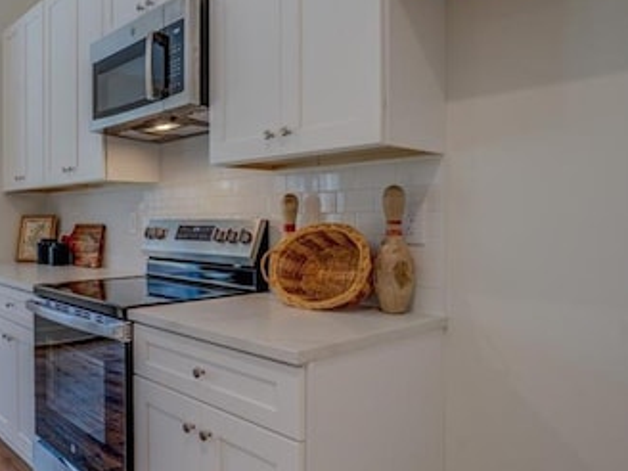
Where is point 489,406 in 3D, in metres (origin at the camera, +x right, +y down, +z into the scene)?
(0.46, 0.48, 1.71)

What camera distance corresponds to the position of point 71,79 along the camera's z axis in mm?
2684

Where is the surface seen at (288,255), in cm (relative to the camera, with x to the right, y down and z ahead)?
(-10, 7, 191)

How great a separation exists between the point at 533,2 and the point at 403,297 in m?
0.85

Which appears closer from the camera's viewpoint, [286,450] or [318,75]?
[286,450]

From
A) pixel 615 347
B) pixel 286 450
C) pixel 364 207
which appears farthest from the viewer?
pixel 364 207

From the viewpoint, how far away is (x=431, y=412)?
5.64 ft

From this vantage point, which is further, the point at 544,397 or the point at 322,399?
the point at 544,397

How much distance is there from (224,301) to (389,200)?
0.63 m

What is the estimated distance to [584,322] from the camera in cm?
157

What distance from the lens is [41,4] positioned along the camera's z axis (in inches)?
114

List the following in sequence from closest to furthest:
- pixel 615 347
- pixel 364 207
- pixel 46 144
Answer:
pixel 615 347, pixel 364 207, pixel 46 144

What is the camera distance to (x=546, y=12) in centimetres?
161

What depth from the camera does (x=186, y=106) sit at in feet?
6.40

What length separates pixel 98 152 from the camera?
2.54 m

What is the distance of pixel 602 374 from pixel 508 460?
35cm

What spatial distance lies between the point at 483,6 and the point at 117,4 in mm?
1521

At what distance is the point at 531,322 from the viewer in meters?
1.64

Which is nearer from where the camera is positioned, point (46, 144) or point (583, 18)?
point (583, 18)

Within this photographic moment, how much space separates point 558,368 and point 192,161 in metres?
1.66

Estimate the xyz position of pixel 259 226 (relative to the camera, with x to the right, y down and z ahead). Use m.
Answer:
(-0.22, -0.03, 2.18)

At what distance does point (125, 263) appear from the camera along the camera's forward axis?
2954mm

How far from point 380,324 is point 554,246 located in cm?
48
